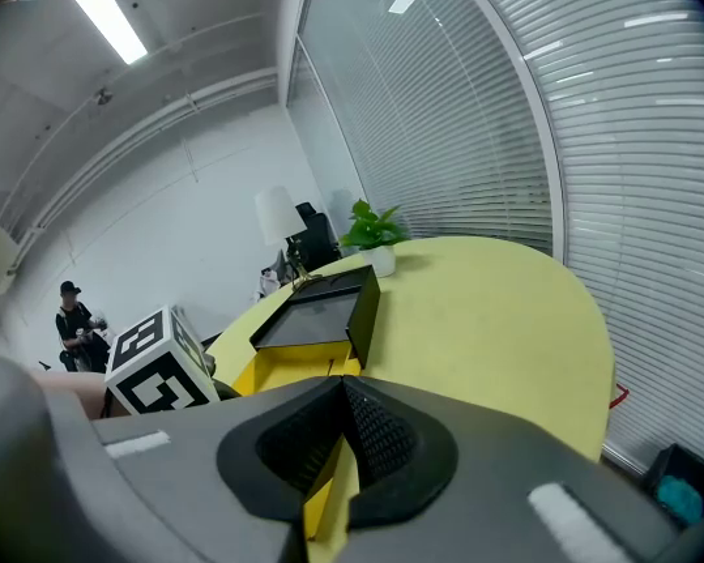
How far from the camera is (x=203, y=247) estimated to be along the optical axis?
82.94 inches

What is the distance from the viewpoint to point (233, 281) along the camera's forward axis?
233.5cm

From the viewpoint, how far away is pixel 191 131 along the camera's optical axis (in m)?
1.674

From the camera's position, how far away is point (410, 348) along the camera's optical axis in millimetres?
303

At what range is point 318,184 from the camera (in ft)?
7.267

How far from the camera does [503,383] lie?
18.7 centimetres

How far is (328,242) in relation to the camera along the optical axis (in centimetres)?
244.1

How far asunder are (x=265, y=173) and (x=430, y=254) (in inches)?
94.10

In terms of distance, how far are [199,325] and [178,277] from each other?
727 millimetres

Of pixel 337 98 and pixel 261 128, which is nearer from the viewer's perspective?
pixel 337 98

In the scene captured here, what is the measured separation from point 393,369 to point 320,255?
2.259m

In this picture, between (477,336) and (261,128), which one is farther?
(261,128)

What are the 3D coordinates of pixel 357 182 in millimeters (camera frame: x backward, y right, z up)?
(-1302, 41, 705)

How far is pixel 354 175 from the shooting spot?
1282mm

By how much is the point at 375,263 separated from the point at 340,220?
5.405ft

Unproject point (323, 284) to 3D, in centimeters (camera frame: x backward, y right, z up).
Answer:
(-48.3, -7.1, -0.7)

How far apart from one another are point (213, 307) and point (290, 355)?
2653mm

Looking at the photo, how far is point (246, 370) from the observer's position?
30.4 centimetres

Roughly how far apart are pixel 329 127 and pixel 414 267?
133.1 cm

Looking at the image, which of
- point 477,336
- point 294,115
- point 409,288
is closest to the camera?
point 477,336

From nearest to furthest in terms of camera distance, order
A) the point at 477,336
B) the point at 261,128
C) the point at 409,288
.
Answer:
the point at 477,336 < the point at 409,288 < the point at 261,128

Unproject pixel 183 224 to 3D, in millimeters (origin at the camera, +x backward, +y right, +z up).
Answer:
(-1949, -2128, 714)
